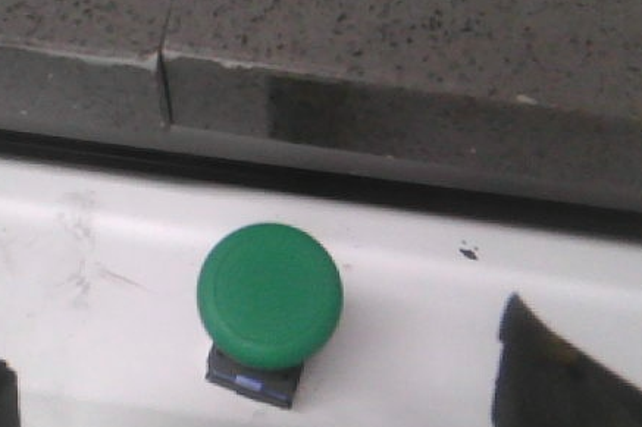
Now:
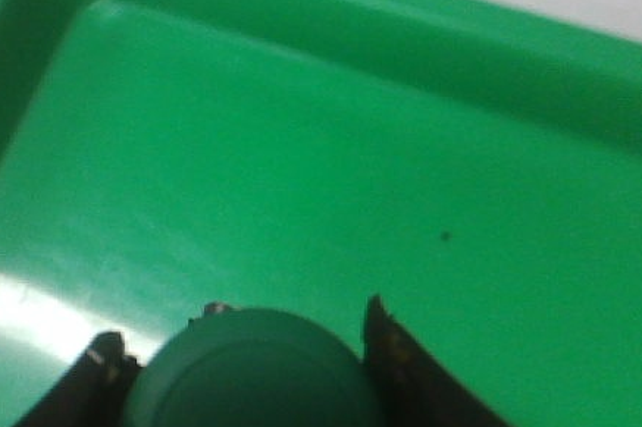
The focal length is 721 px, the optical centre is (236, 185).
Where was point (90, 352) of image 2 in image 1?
on the gripper
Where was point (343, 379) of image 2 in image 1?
moved
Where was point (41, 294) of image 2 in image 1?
out of view
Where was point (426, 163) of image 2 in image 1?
out of view
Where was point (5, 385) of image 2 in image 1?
out of view
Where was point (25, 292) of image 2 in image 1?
out of view
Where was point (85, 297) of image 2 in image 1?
out of view
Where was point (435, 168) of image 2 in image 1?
out of view
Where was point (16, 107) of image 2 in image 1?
out of view
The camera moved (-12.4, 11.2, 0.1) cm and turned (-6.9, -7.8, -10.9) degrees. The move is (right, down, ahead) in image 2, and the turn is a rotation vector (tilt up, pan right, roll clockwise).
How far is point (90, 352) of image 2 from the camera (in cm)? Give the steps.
Match in image 1: it moves with the camera, so can't triangulate
Depth by eye ~ 10.4 cm
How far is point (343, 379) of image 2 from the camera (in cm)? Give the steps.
Match in image 1: it moved, so can't triangulate
Depth by eye ~ 9.1 cm
